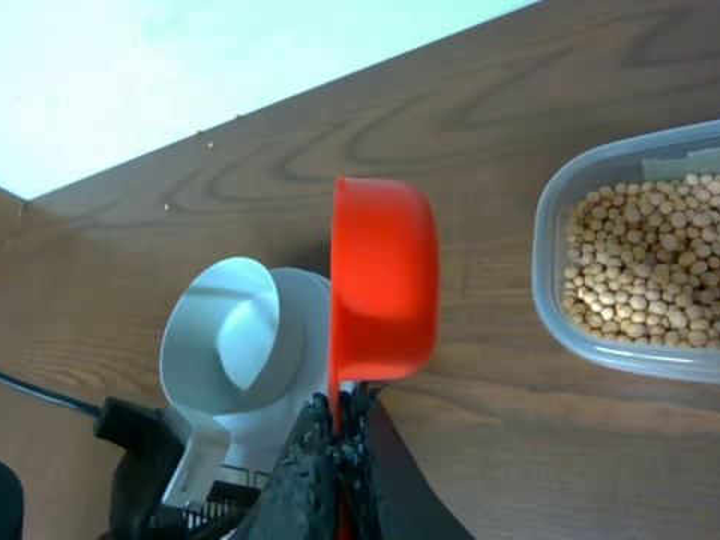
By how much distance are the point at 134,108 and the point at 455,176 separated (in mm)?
455

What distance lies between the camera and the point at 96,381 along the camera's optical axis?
546 millimetres

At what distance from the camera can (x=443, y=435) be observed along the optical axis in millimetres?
316

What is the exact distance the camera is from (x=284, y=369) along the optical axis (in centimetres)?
33.0

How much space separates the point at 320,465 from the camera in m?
0.07

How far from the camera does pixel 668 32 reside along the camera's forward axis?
1.140ft

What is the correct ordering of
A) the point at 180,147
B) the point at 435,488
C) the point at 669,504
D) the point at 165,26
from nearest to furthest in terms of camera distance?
the point at 669,504 < the point at 435,488 < the point at 165,26 < the point at 180,147

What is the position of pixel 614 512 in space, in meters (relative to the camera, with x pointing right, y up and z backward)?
(0.130, -0.124, -0.256)

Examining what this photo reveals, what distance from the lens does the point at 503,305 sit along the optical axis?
331 mm

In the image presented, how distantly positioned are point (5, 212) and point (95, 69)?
52.3cm

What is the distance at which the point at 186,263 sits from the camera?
0.55m

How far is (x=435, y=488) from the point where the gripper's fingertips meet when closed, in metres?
0.24

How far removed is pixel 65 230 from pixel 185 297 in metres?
0.53

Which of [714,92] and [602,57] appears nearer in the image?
[714,92]

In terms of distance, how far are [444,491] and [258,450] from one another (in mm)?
139

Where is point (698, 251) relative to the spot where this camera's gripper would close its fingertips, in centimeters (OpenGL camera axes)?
(16.6, 4.3, -14.5)

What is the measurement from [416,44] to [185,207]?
33.0 cm

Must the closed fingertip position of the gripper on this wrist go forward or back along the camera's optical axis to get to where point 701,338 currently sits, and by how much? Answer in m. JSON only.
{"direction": "forward", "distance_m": 0.125}

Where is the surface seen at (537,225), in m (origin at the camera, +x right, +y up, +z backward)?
(0.092, 0.023, -0.260)

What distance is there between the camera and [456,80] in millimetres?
436

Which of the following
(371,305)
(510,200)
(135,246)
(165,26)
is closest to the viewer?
(371,305)

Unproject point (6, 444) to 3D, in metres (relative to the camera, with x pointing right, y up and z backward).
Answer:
(-0.460, -0.228, -0.601)

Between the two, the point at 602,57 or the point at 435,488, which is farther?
the point at 602,57

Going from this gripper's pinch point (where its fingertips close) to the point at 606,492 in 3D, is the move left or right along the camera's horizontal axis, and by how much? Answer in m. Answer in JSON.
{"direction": "right", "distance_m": 0.135}

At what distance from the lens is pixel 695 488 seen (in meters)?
0.24

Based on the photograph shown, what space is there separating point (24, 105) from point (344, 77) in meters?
0.46

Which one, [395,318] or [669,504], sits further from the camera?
[669,504]
